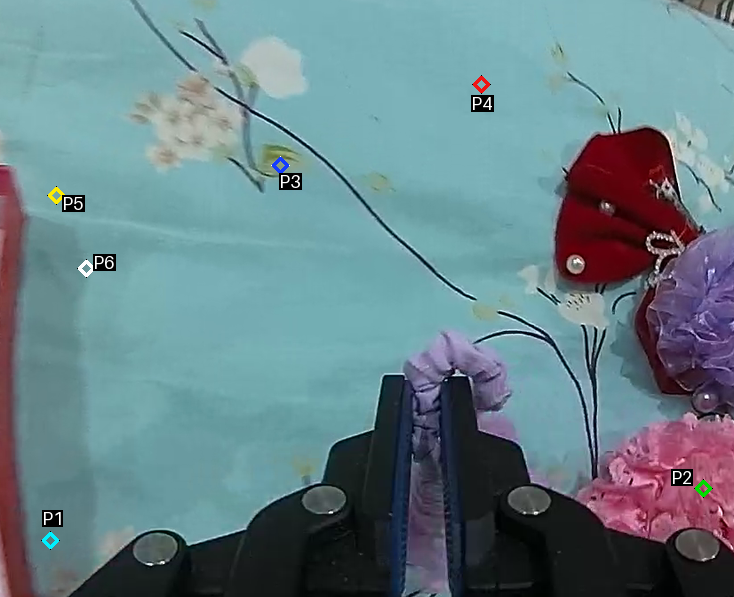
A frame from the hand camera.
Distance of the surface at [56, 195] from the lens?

18.2 cm

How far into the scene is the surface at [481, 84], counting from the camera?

24.4 cm

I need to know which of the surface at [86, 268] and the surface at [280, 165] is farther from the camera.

the surface at [280, 165]

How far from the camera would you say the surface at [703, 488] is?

14.4 cm

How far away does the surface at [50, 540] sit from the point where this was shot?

13.7 cm

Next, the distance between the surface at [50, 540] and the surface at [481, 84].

25.6 cm

